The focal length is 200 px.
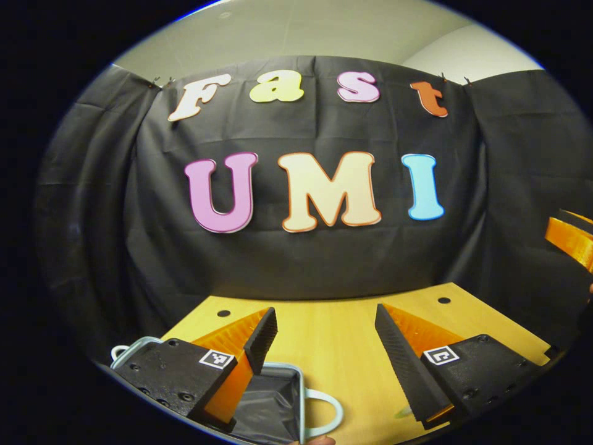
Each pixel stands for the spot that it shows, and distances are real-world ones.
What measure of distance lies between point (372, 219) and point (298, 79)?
2.408 ft

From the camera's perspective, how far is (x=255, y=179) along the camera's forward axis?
0.66 m

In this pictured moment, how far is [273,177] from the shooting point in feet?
2.15

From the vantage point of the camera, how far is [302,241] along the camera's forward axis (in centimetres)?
67.5

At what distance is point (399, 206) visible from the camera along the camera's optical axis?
0.64 metres

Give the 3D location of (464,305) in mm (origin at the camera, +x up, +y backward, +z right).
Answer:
(-317, -421, 547)

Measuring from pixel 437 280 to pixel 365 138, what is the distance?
0.74 m

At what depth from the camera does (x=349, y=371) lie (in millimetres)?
296

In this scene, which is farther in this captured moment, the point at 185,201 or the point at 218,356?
the point at 185,201

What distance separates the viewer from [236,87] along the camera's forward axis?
0.64m

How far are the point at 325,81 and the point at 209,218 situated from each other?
30.48 inches

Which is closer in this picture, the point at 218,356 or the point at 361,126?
the point at 218,356

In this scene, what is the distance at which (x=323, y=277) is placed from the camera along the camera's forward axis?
0.70m

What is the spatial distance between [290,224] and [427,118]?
0.77 metres

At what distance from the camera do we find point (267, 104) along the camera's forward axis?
0.64m

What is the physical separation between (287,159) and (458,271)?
2.949 feet

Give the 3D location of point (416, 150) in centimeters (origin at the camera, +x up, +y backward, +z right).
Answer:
(32.5, -61.9, 45.3)

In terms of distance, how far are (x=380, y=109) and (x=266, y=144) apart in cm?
47.6

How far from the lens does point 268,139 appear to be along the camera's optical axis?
649mm

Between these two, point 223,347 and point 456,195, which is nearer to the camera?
point 223,347

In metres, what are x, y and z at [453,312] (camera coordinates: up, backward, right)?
(-0.324, -0.408, 0.478)
